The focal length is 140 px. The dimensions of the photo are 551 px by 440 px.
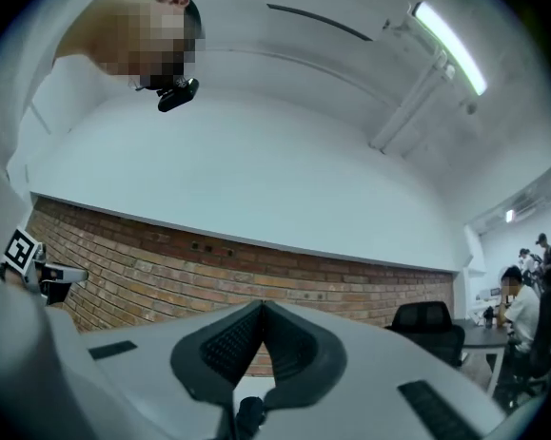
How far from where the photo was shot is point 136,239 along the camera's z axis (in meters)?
0.595

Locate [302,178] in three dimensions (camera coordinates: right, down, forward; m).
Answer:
(0.167, -0.261, 0.876)

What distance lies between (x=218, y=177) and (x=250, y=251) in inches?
17.44

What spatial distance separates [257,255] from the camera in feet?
2.432

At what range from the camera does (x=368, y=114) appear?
1.396 metres

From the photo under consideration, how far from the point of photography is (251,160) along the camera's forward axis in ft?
2.774

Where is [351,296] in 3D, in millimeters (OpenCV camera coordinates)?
(471, 464, 760)

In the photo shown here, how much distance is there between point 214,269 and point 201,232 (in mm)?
200

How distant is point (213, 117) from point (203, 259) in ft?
3.643

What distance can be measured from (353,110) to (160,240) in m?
2.259

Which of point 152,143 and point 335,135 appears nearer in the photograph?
point 152,143

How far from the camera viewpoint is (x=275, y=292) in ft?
2.236

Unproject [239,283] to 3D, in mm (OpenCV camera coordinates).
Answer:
(-177, 316, 658)

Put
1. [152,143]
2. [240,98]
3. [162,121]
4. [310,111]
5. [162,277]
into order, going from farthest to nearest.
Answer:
1. [310,111]
2. [240,98]
3. [162,121]
4. [152,143]
5. [162,277]

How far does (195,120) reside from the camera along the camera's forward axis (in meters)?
0.930

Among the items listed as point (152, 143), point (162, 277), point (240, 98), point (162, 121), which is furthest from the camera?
point (240, 98)

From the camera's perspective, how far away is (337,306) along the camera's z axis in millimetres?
718

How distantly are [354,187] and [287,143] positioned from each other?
1.904 feet

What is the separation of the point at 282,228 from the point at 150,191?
0.727 metres

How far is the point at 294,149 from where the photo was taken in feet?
3.242

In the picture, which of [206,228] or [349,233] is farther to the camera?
[349,233]

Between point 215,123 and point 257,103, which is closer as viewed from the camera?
point 215,123

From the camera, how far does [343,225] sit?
0.797 metres
